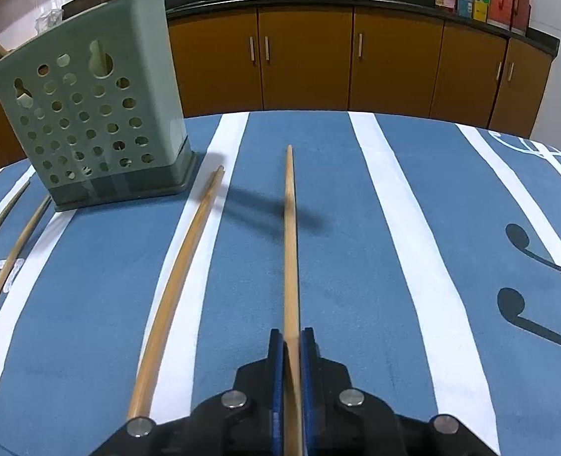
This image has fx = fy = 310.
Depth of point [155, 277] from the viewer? Around 15.9cm
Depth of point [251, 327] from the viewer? Around 13.5cm
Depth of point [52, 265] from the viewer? Around 17.1cm
